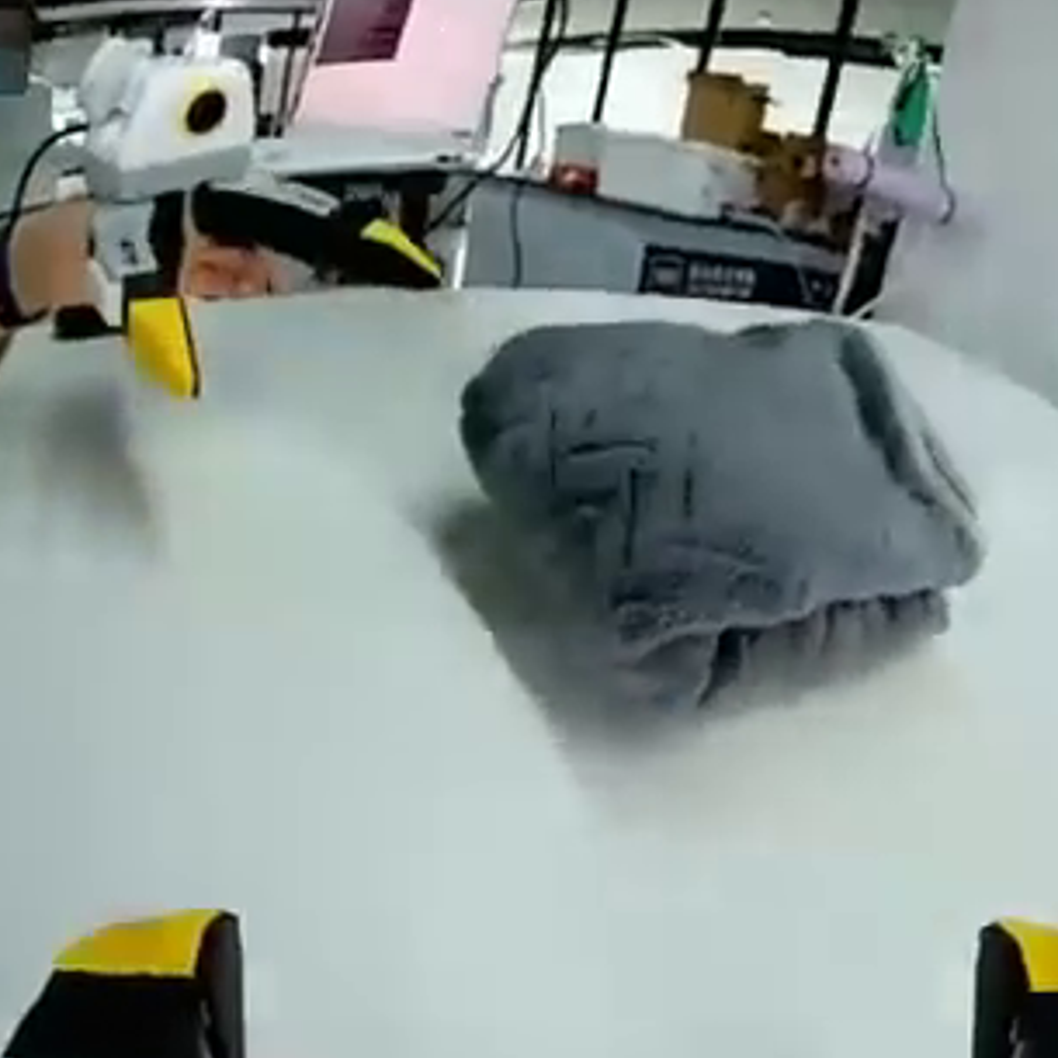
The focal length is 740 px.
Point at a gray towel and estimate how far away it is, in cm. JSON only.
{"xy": [740, 494], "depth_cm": 21.3}
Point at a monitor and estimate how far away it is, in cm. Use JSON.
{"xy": [411, 36], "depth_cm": 60.9}
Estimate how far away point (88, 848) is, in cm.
13.6
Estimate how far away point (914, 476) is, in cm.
25.2
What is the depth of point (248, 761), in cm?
17.4
